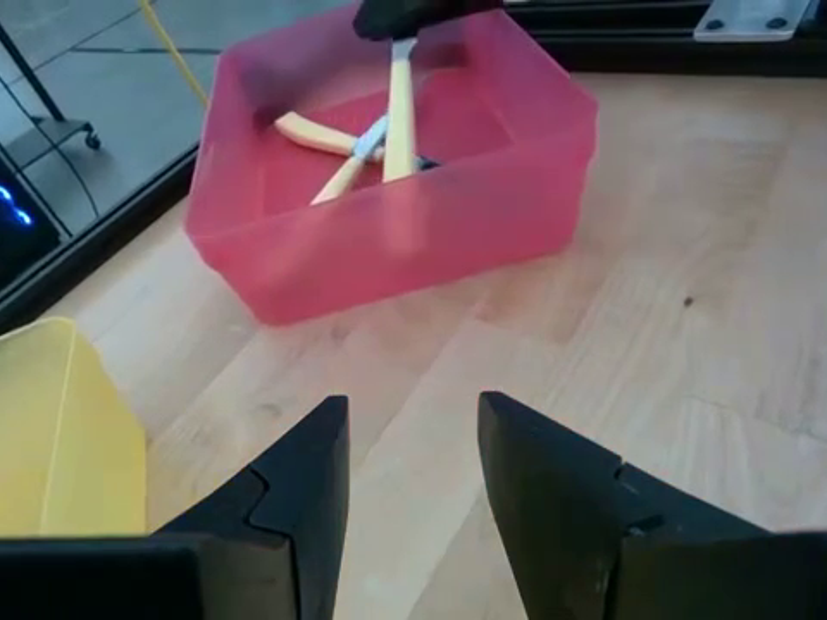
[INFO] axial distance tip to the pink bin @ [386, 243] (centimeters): 15.0
